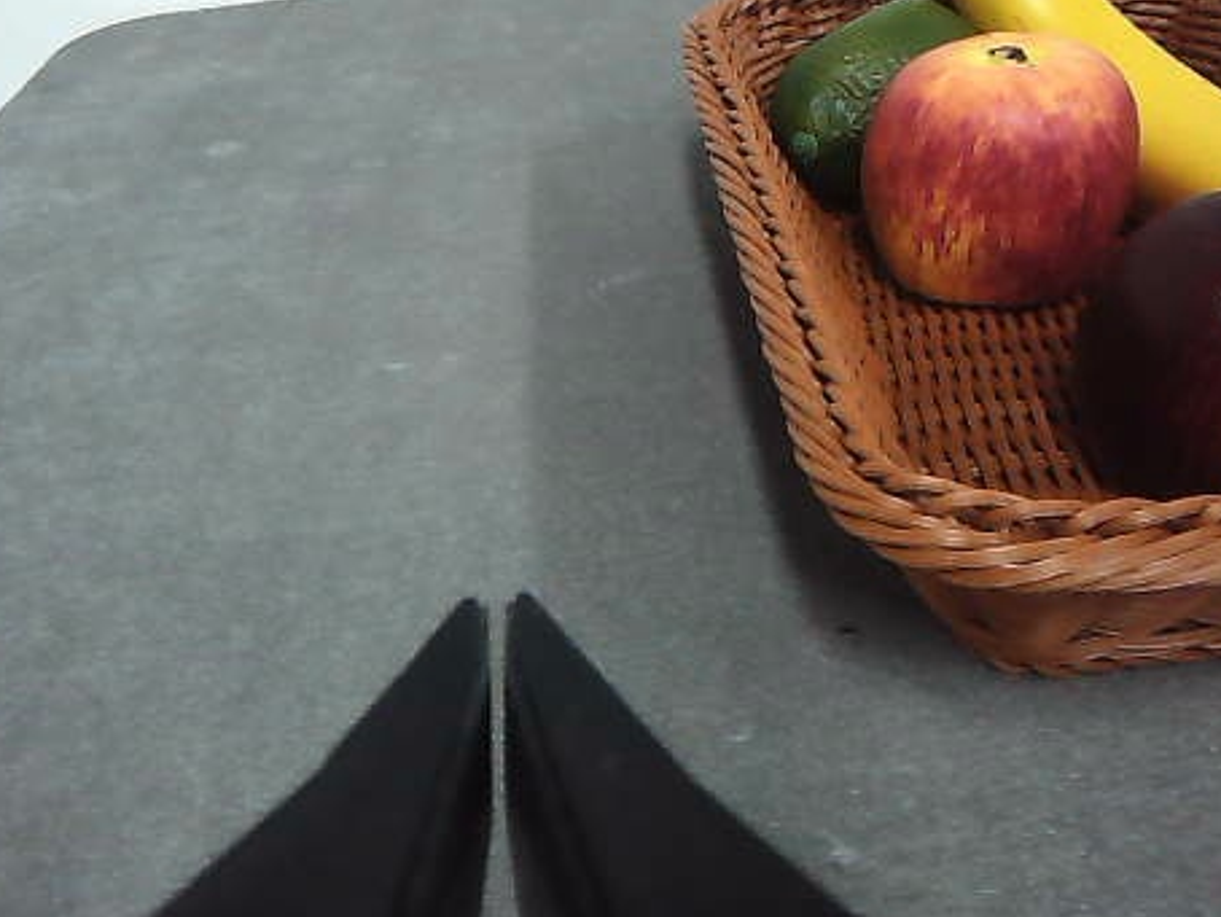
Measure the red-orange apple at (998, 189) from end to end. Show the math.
True size: about 7.2 cm
Edge pixels: (991, 301), (1008, 33)
Size in the image = sqrt((1008 - 991)^2 + (301 - 33)^2) = 269 px
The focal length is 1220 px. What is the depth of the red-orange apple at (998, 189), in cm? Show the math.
Depth = focal length * true size / size in the image = 1220 * 7.2 / 269 = 32.7 cm
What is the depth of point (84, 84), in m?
0.658
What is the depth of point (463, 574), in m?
0.296
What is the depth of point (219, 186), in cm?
50.7
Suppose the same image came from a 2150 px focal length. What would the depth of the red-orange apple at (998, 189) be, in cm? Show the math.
Depth = focal length * true size / size in the image = 2150 * 7.2 / 269 = 57.5 cm
